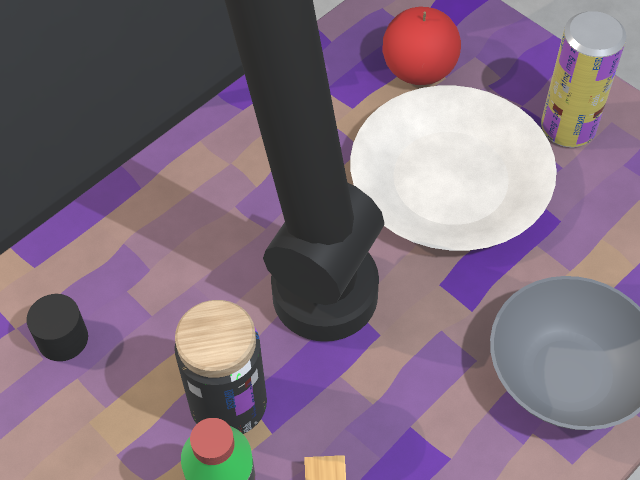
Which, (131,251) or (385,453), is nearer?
(385,453)

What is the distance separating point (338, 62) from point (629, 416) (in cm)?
46.3

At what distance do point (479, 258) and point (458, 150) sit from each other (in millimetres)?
119

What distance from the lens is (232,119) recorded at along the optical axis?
1060 millimetres

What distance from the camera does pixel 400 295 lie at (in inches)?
37.46

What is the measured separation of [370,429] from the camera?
0.884 metres

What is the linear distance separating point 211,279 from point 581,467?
1.150ft

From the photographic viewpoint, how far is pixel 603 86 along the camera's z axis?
96.3 cm

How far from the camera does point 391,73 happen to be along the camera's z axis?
3.576 feet

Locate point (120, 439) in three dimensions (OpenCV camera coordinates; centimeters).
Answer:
(-16.1, 16.1, 88.2)

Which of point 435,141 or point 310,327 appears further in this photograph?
point 435,141

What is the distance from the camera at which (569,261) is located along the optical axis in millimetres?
968

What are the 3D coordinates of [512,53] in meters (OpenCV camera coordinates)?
(0.195, -0.189, 1.103)

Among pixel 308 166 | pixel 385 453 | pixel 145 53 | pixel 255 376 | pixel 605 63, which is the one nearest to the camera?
pixel 308 166

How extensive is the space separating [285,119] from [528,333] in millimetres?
320

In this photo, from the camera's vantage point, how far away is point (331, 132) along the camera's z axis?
756 millimetres

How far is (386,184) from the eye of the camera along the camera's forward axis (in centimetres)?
100.7
